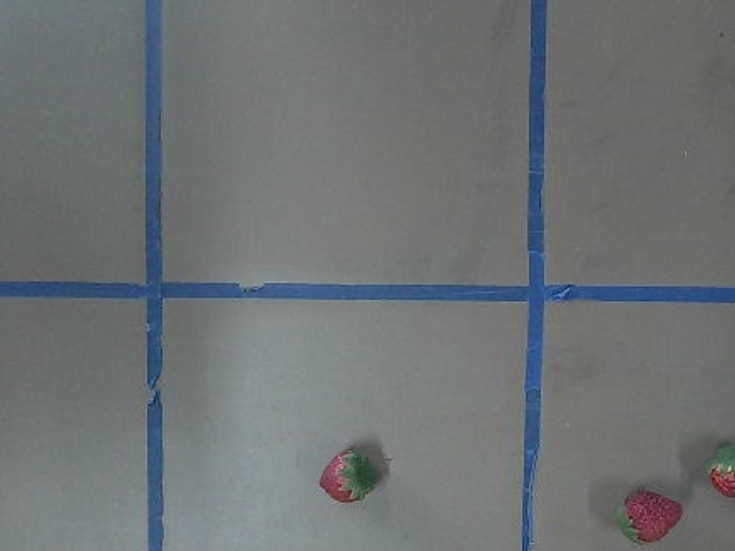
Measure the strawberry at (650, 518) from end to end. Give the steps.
Actual size ≈ 3.2 cm
Endpoints: (627, 497), (667, 533)
Size in pixels = √((667 − 627)² + (533 − 497)²) = 54 px
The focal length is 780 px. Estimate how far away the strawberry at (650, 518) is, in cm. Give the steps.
Distance = focal length × actual size / size in pixels = 780 × 3.2 / 54 = 46.2 cm
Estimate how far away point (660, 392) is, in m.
0.50
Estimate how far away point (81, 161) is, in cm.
48.8
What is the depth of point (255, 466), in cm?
50.3
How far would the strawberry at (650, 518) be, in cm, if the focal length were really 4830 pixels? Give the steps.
Distance = focal length × actual size / size in pixels = 4830 × 3.2 / 54 = 286.2 cm
